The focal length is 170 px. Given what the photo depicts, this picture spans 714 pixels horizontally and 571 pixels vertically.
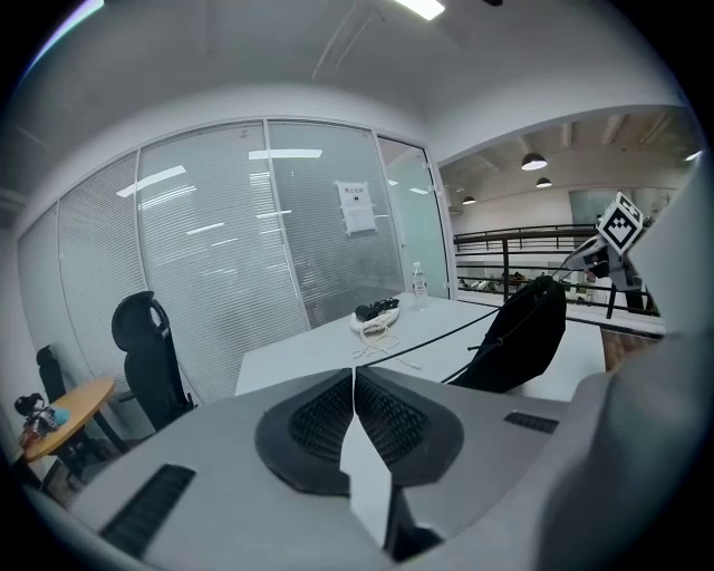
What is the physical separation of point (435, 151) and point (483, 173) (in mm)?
3026

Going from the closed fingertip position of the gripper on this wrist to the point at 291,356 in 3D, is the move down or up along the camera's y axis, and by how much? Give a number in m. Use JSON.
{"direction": "down", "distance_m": 0.221}

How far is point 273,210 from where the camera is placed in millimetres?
1111

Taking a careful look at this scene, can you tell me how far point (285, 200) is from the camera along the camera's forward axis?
1.141 meters

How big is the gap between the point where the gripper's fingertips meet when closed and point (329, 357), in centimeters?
49.9

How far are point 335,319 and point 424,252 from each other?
4.806ft

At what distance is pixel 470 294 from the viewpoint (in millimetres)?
2434

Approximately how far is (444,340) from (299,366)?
0.493 m

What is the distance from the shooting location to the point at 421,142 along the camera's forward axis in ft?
5.819

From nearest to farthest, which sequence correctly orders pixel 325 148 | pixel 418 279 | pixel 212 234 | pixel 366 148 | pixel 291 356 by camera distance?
pixel 291 356 → pixel 418 279 → pixel 212 234 → pixel 325 148 → pixel 366 148

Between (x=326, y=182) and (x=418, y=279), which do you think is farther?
(x=326, y=182)

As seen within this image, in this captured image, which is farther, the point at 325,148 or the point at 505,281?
the point at 505,281

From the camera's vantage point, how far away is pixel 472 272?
132.81 inches

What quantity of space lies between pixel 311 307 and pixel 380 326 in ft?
2.693

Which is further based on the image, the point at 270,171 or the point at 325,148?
the point at 325,148

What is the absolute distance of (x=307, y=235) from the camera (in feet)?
4.109

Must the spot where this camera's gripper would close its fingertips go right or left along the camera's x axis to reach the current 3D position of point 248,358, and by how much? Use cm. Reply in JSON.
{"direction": "left", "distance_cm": 46.7}

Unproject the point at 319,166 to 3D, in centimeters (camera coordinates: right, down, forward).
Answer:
(-28.6, -101.1, 123.4)

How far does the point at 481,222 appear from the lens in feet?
13.268

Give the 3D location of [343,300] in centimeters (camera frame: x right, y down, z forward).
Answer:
(-9.2, 12.5, 145.1)

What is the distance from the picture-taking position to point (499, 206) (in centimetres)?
349.1

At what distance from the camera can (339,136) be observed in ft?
4.200

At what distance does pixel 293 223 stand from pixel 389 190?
3.471 ft

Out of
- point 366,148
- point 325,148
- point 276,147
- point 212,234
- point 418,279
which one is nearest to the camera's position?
point 418,279

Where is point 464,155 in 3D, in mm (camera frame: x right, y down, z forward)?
(1466, -1730, 1652)

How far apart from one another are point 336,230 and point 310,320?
776 millimetres

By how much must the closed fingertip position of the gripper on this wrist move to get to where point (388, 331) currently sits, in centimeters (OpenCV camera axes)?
(13.2, 12.8, 53.8)
